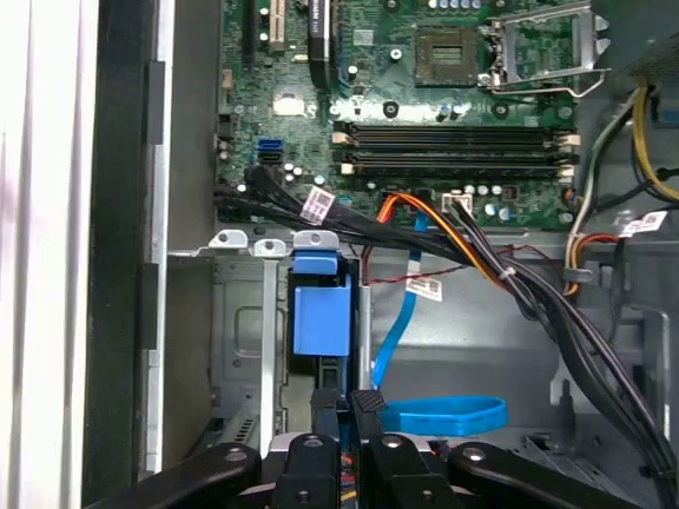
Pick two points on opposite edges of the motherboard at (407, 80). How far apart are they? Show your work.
True size ≈ 23.8 cm
Opposite edges: (220, 74), (571, 87)
Size in the image = √((571 - 220)² + (87 - 74)²) = 351 px
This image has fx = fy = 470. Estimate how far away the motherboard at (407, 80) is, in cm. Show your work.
Depth = focal length · true size / size in the image = 470 · 23.8 / 351 = 31.9 cm
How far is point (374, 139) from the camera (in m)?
0.313
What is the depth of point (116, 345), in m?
0.167
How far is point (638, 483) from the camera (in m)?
0.248
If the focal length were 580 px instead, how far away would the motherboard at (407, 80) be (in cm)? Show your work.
Depth = focal length · true size / size in the image = 580 · 23.8 / 351 = 39.3 cm
